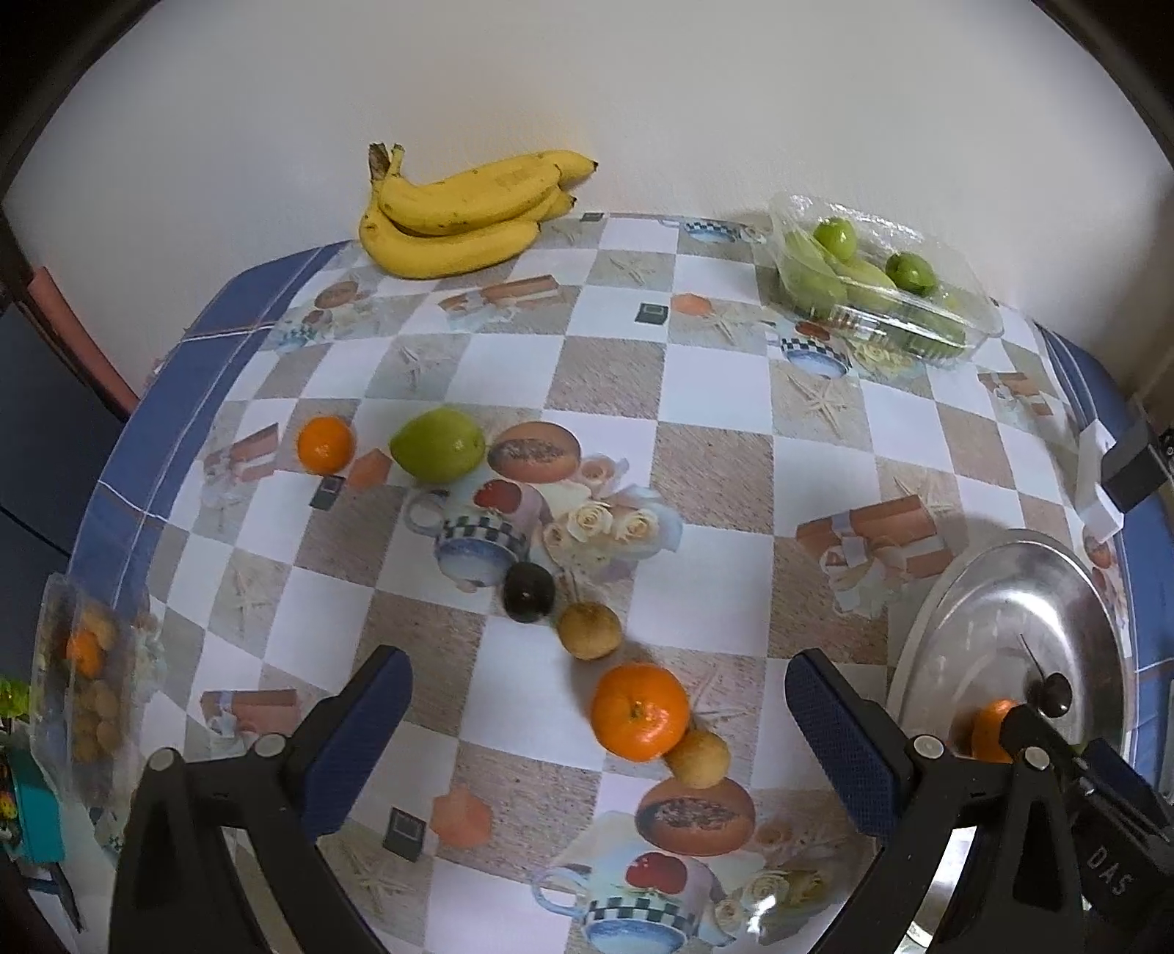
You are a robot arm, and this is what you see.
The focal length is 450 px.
Prompt: need width of the dark fruit at (527, 591)
Give it in cm.
Response: 2.4 centimetres

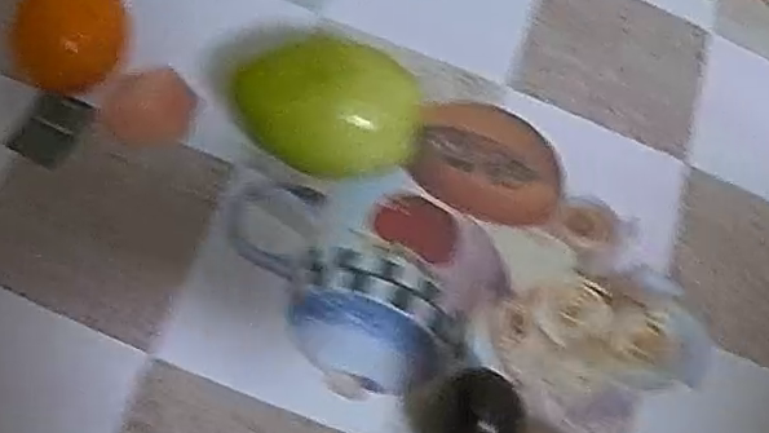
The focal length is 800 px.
Prompt: need width of the green apple at (323, 104)
Give it in cm.
Response: 5.2 centimetres

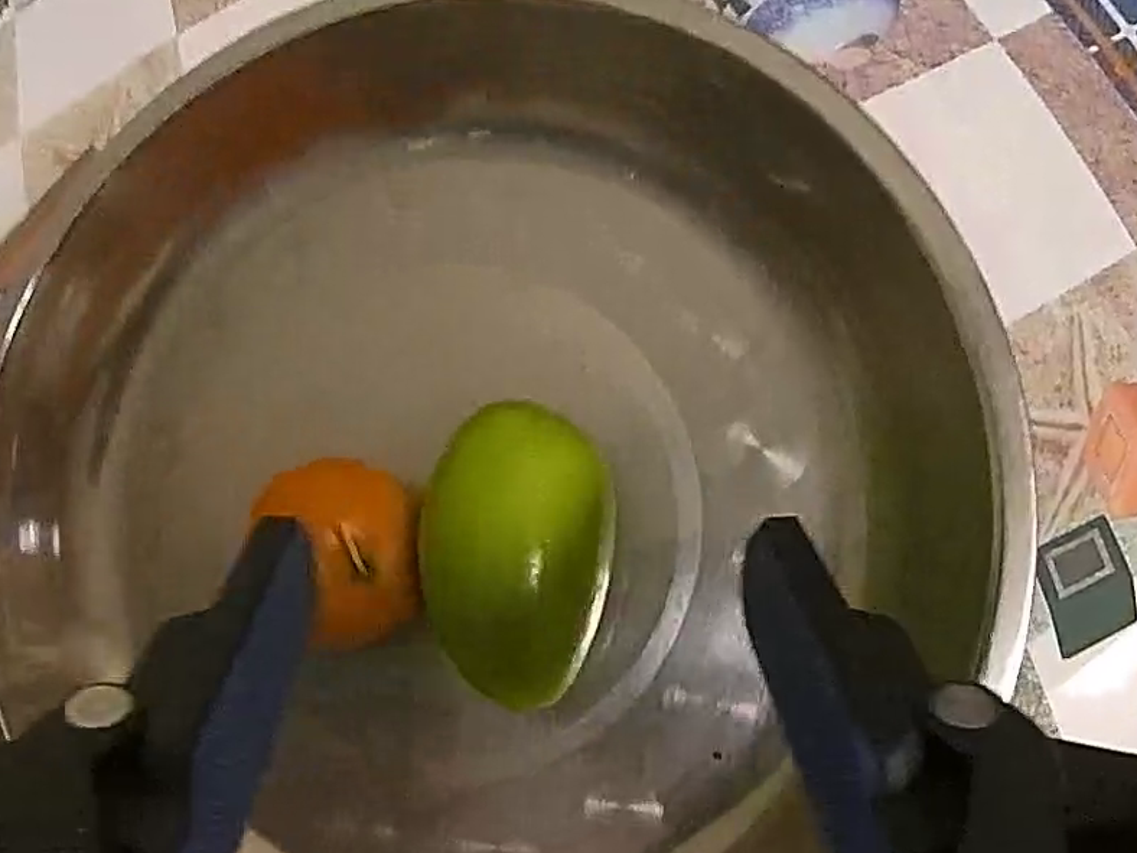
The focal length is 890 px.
Prompt: need width of the green fruit at (514, 543)
Give it in cm.
Response: 3.5 centimetres

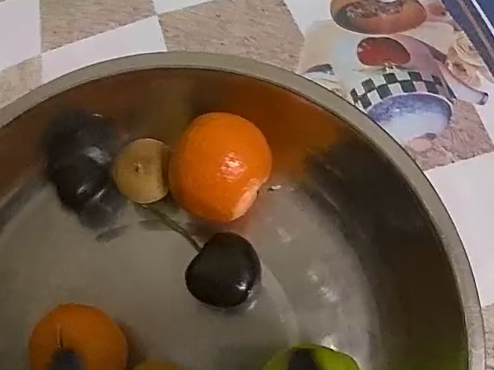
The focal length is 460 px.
Prompt: need width of the dark cherry at (222, 275)
Give it in cm.
Response: 2.4 centimetres

